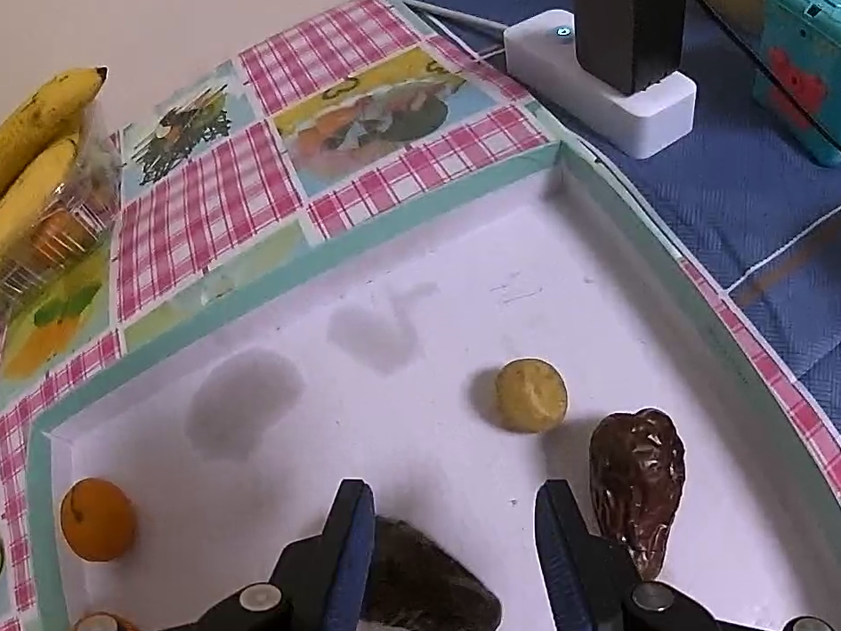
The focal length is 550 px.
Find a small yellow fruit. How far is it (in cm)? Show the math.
Pixel: (530, 395)
Endpoints: (530, 357), (530, 433)
Span in pixels = 433 - 357 = 76 px
True span ≈ 2.6 cm
Depth = focal length · true span / span in pixels = 550 · 2.6 / 76 = 18.8 cm
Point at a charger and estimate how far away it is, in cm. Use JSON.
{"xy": [629, 10], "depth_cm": 19.2}
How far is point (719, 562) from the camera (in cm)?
15.9
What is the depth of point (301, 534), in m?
0.193
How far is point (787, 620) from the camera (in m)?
0.144
